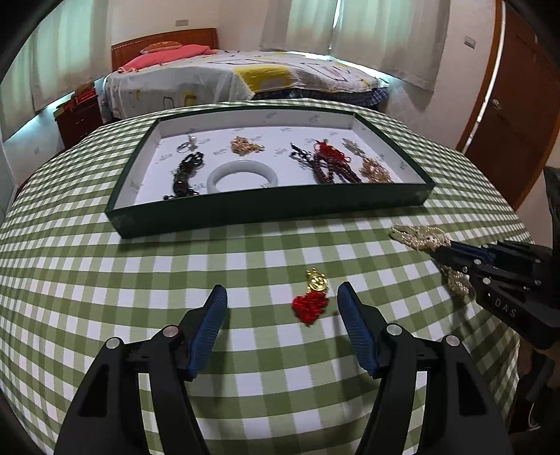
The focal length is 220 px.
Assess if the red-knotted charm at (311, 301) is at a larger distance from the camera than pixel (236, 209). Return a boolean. False
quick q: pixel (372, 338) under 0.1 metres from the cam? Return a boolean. True
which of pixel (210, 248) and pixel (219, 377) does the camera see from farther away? Pixel (210, 248).
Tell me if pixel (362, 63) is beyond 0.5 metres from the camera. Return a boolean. True
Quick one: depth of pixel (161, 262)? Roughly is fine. 0.14 metres.
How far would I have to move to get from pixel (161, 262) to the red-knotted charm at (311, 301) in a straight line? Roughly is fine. 0.11 metres.
